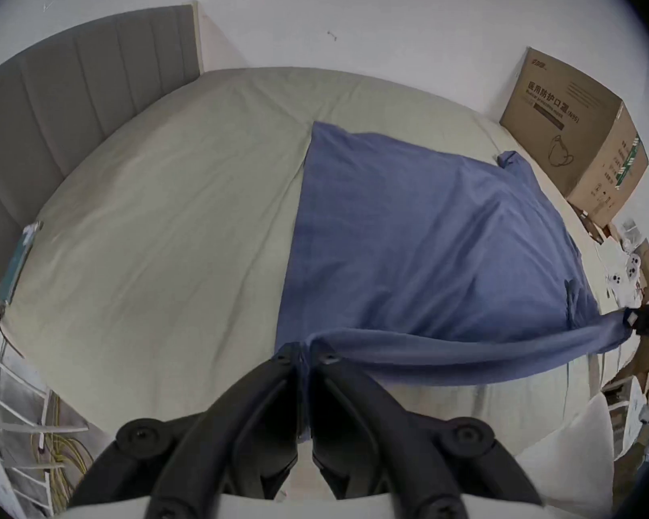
Which of pixel column 209, row 304 and pixel column 204, row 178 is at the front, depth-wise?

Pixel column 209, row 304.

how far apart pixel column 209, row 304 and pixel column 495, row 278
[inches] No need to be exact.

About 13 inches.

Depth reading at pixel column 320, row 266? [inches] No need to be exact.

About 9 inches.

